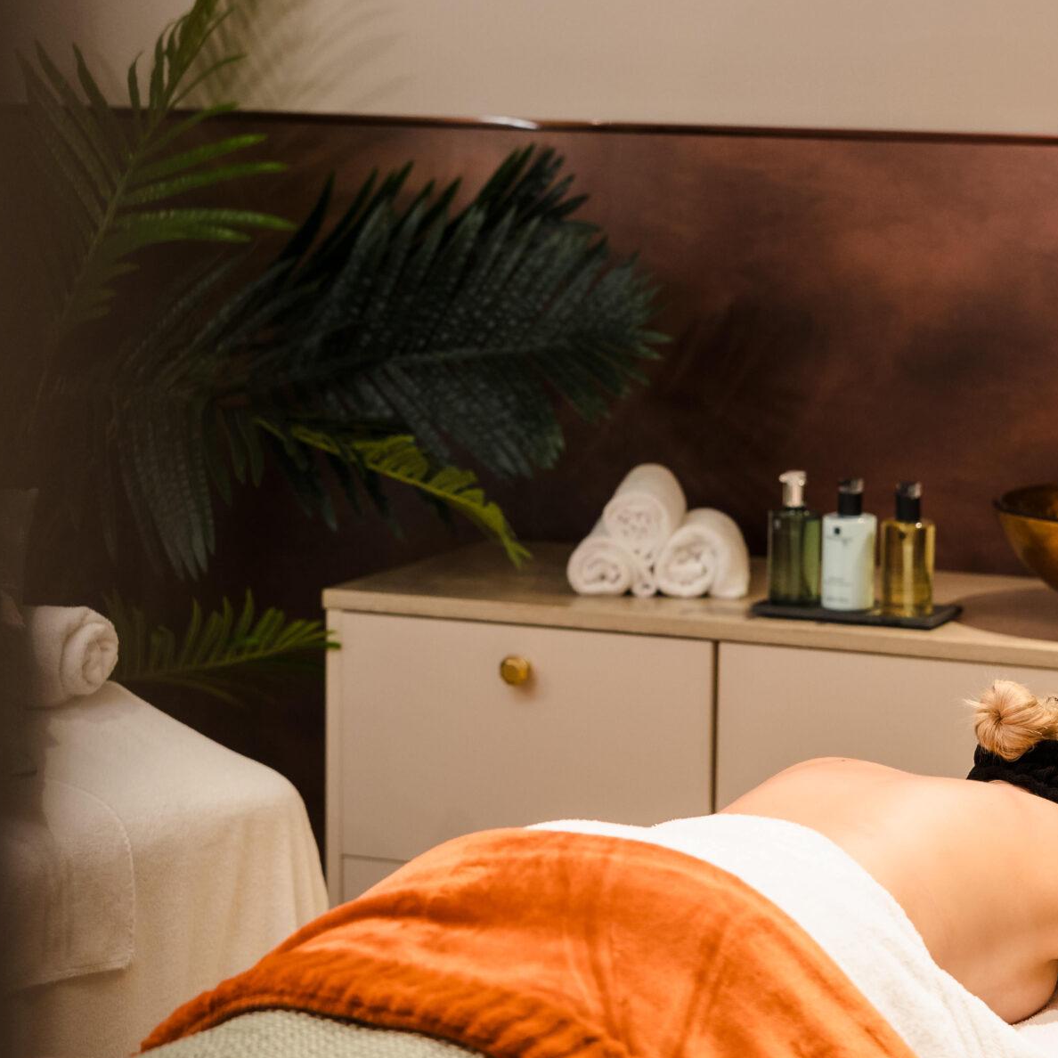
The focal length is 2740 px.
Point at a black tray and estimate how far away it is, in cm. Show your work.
Location: (841, 617)
Edge pixels: (744, 610), (955, 617)
Span in the image = √((955 − 744)² + (617 − 610)²) = 211 px
Actual span ≈ 26.0 cm
Depth = focal length × actual span ÷ span in the image = 2740 × 26.0 ÷ 211 = 337.6 cm
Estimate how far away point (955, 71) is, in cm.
338.0
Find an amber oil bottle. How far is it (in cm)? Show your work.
Location: (907, 557)
Edge pixels: (907, 483), (907, 617)
Span in the image = 617 − 483 = 134 px
Actual span ≈ 16.6 cm
Depth = focal length × actual span ÷ span in the image = 2740 × 16.6 ÷ 134 = 339.4 cm
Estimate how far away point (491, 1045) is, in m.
2.250
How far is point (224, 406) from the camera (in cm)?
352.4
